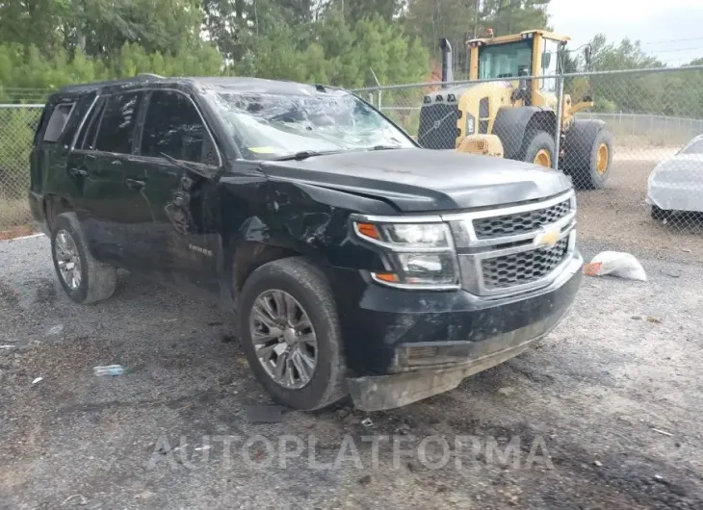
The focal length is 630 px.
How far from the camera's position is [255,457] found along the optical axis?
128 inches

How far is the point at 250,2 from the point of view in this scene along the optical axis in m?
31.8

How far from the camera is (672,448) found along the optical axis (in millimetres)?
3238

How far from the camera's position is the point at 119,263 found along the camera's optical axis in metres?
5.09

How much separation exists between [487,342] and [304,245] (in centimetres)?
107

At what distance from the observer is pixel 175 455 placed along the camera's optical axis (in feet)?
10.8

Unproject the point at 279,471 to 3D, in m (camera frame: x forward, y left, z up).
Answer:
(3.12, 0.35, -1.07)

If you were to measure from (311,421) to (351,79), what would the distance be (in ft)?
75.8

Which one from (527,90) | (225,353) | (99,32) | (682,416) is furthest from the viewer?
(99,32)

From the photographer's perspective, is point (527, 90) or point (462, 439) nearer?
point (462, 439)

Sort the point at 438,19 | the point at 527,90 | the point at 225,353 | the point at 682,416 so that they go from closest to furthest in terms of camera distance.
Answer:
the point at 682,416
the point at 225,353
the point at 527,90
the point at 438,19

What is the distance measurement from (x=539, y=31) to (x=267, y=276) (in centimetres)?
959

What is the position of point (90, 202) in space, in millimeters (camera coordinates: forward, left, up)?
(5230, 2155, 433)

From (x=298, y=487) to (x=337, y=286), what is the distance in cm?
99

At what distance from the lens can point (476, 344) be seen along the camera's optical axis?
315 centimetres

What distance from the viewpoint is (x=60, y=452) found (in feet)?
11.0

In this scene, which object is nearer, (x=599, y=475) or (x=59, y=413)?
(x=599, y=475)

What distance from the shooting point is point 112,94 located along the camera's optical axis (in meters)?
5.12

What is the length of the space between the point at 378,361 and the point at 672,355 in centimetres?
253

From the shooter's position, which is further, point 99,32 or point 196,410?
point 99,32

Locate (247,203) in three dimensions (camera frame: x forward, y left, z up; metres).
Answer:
(3.70, 0.60, 0.30)

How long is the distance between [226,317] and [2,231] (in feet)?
21.1

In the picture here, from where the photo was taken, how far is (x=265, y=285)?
3561 millimetres
